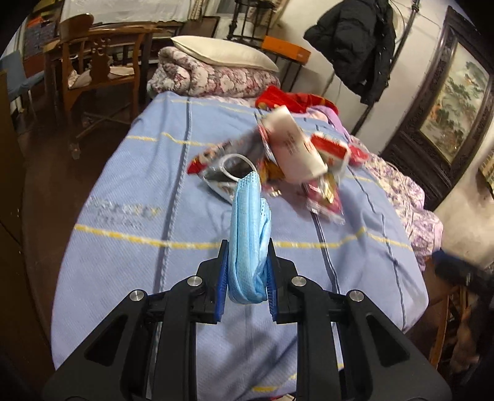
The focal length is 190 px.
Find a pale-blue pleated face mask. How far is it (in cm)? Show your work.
Location: (251, 213)
Edge pixels: (230, 236), (269, 239)
Apparent size = sqrt((269 - 230)**2 + (239 - 236)**2) = 39 px
Physical size ~ 2.1 cm
Depth = focal length * physical size / apparent size = 190 * 2.1 / 39 = 10.2 cm
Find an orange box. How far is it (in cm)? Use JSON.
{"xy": [283, 47], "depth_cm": 109.2}
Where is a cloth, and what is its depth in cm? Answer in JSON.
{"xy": [179, 72], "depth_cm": 74.7}
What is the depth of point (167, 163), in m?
0.22
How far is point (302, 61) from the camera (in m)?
1.16
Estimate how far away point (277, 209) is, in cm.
21.7
